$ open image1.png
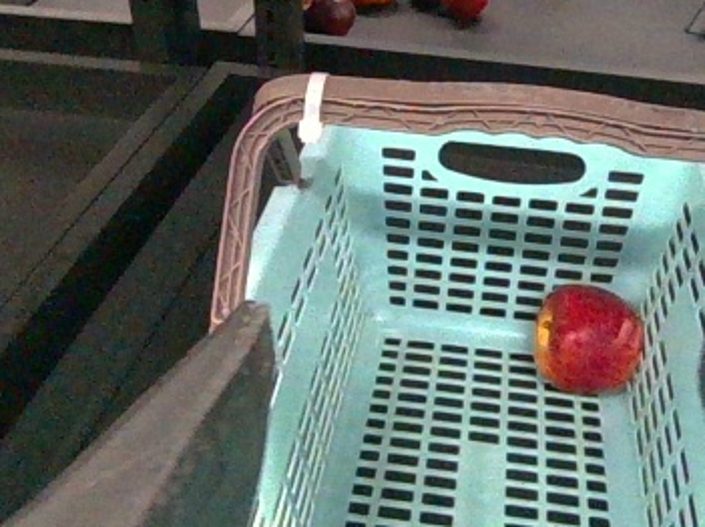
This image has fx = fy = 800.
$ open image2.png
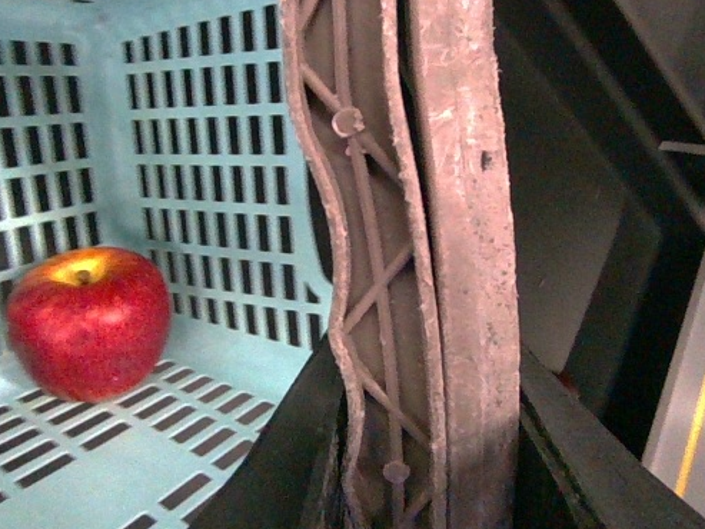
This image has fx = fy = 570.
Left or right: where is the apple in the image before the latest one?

Right.

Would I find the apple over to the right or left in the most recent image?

Left.

